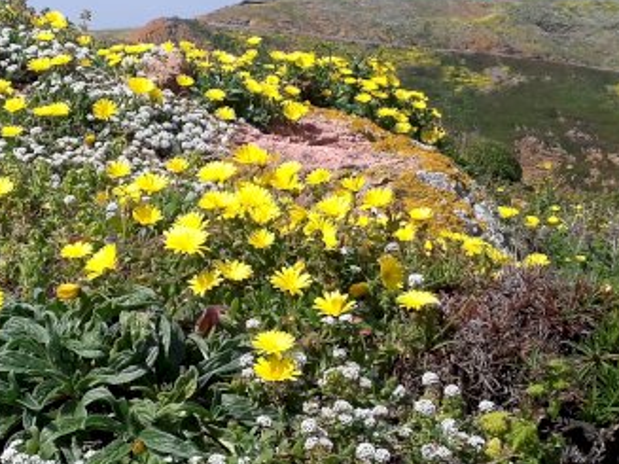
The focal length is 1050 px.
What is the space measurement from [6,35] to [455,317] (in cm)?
438

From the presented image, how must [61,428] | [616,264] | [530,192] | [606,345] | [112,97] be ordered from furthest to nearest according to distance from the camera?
[530,192] > [616,264] > [112,97] > [606,345] > [61,428]

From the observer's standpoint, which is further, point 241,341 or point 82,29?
point 82,29

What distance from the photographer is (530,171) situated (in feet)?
142

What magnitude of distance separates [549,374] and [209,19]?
6506 cm

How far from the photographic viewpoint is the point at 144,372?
3271mm

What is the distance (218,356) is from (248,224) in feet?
2.68

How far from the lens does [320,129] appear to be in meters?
7.47

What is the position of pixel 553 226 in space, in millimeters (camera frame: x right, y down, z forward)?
(1972, -45, 8518)

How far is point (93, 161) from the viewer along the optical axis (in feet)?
17.7

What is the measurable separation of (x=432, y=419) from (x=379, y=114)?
534cm

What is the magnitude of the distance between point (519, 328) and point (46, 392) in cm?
169

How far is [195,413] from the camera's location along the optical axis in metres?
3.21

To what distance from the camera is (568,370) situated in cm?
364

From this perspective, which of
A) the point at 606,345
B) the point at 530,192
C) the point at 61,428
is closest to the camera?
the point at 61,428

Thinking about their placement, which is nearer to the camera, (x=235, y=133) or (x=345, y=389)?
(x=345, y=389)

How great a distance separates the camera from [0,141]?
5.51 metres

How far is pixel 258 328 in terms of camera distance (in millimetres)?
3642

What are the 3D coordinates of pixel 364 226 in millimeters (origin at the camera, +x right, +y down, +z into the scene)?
(226, -23, 4326)

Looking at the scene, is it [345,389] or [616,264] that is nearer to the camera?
[345,389]

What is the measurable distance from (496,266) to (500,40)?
212 feet

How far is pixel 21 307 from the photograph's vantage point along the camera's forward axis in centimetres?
356

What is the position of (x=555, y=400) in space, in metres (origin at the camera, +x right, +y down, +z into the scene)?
(0.85, 0.58, 3.62)
